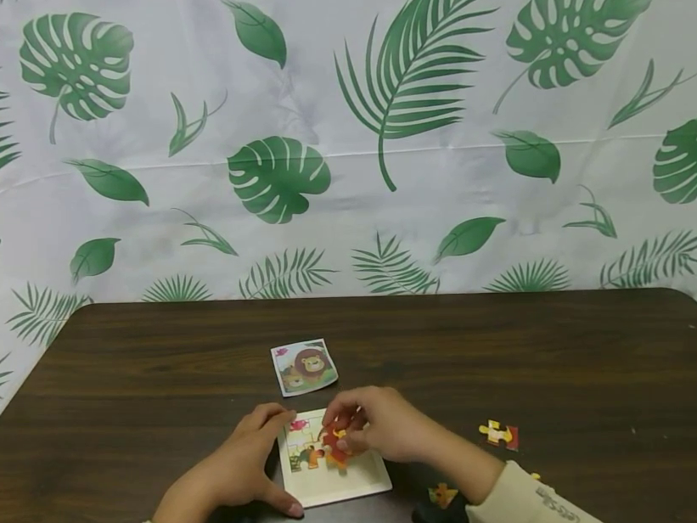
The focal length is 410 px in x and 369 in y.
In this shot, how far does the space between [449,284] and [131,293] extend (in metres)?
0.543

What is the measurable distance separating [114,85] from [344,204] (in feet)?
1.161

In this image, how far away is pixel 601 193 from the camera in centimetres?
64.7

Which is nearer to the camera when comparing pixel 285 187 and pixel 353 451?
pixel 353 451

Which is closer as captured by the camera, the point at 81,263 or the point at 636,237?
the point at 81,263

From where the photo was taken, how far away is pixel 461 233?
66.2 centimetres

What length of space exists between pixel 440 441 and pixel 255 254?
40.4cm

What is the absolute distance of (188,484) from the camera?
1.139ft

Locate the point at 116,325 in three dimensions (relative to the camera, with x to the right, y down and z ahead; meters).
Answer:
(-0.375, 0.116, 0.621)

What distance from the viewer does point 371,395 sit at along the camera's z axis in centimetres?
43.0

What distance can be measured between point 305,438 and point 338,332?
0.194 m

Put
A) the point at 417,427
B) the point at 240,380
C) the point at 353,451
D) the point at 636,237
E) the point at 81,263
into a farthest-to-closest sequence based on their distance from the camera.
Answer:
the point at 636,237 > the point at 81,263 > the point at 240,380 > the point at 353,451 > the point at 417,427

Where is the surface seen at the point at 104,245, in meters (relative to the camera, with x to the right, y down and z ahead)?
(-0.385, -0.027, 0.597)

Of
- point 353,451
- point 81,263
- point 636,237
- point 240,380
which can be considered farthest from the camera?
point 636,237

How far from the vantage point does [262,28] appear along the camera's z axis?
1.501ft

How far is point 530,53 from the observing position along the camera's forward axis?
0.515 meters

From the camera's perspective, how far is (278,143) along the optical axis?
1.794ft

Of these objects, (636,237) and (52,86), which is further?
(636,237)

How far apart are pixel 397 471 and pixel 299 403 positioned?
138 mm

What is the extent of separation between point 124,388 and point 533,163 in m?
0.663

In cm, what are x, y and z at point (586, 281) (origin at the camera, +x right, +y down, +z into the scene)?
(39.3, 3.5, 73.4)

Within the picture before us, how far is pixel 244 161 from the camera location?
55.6cm

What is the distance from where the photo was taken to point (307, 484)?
1.442 ft
